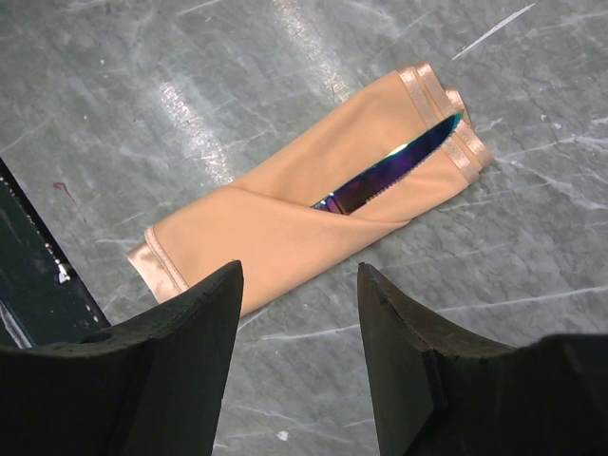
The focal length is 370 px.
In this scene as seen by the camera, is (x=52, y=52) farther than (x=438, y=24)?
Yes

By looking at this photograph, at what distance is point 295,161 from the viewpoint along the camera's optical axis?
25.7 centimetres

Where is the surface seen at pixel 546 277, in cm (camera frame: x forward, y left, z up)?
(26.3, -16.8, -3.7)

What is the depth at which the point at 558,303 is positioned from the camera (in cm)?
26.4

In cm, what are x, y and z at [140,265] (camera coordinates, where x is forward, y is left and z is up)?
(26.8, 12.3, -2.8)

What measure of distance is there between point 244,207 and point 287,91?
9.0 centimetres

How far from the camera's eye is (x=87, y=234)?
299mm

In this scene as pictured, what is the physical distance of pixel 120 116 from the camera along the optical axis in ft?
0.943

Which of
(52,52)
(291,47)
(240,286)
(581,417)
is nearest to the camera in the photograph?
(581,417)

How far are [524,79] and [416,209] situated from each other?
4.58 inches

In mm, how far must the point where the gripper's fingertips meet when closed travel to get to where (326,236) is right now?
109

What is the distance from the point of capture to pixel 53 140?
0.969 ft

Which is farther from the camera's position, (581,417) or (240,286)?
(240,286)

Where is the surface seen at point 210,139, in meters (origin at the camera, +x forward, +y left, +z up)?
(0.281, 0.076, 0.066)

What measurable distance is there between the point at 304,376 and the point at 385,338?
0.711 ft

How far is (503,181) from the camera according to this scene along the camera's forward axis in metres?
0.261

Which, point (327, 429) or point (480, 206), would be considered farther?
point (327, 429)

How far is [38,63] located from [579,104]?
0.402 m

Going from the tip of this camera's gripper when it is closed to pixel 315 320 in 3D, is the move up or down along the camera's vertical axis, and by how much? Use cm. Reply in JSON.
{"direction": "down", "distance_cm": 5.3}

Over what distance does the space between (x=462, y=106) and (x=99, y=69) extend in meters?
0.270

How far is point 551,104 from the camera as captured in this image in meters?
0.253

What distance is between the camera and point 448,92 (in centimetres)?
24.6

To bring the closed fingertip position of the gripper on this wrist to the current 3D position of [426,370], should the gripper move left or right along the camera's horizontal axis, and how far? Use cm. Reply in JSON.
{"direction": "right", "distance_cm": 2.4}

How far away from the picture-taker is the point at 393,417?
0.274 feet

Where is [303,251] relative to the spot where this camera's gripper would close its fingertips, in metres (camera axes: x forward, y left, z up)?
(0.110, 0.000, 0.001)

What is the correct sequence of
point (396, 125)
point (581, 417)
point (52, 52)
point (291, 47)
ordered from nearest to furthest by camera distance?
point (581, 417), point (396, 125), point (291, 47), point (52, 52)

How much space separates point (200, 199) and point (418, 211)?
15.3 centimetres
